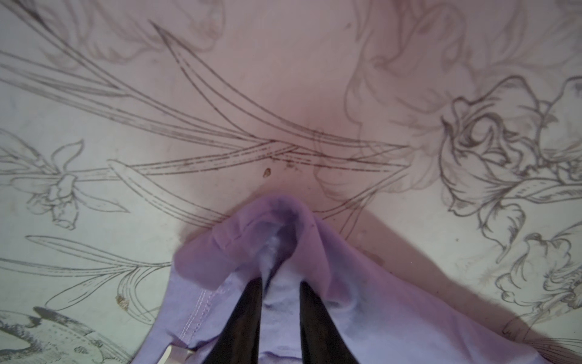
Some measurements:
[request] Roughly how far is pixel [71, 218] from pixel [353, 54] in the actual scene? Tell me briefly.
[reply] Estimated: 118 mm.
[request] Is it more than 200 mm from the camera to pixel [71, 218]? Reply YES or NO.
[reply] NO.
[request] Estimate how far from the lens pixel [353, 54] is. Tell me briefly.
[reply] 61 mm, roughly.
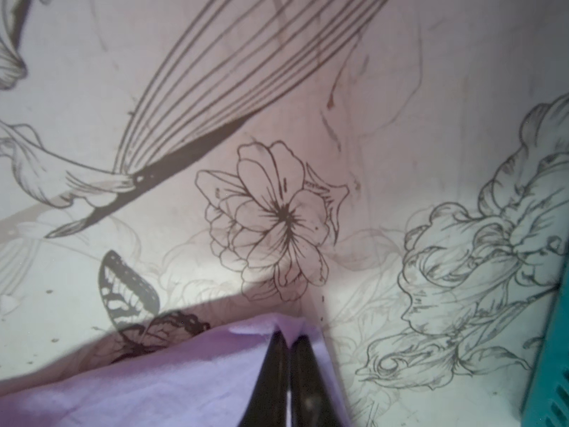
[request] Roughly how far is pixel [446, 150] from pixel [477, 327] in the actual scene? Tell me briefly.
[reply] Estimated: 86 mm.
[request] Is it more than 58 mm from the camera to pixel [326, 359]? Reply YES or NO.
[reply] YES.
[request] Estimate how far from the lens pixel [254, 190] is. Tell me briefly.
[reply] 88 mm, roughly.
